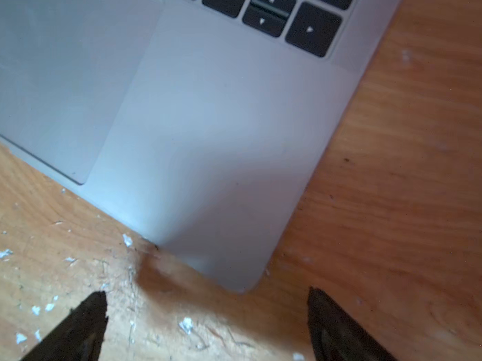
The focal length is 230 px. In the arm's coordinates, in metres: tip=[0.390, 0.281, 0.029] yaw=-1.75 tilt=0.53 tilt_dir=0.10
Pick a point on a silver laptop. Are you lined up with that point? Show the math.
Silver laptop: pixel (167, 87)
Where the gripper would land: (213, 291)
Error right in the image ≈ -0.021 m
Error up in the image ≈ 0.087 m
Image right, in the arm's axes = (cos(yaw), sin(yaw)) = (cos(-1.75), sin(-1.75)) = (-0.178, -0.984)
Image up, in the arm's axes = (-sin(yaw), cos(yaw)) = (0.984, -0.178)
Move = error right × image right + error up × image up = -0.021 × (-0.178, -0.984) + 0.087 × (0.984, -0.178) = (0.089, 0.005) m
Goal = tip + move = (0.390, 0.281) + (0.089, 0.005) = (0.479, 0.286) m
Length of the move = √(0.089² + 0.005²) = 0.089 m
Lined up (within 0.02 m)? 0.089 ≥ 0.02, so no
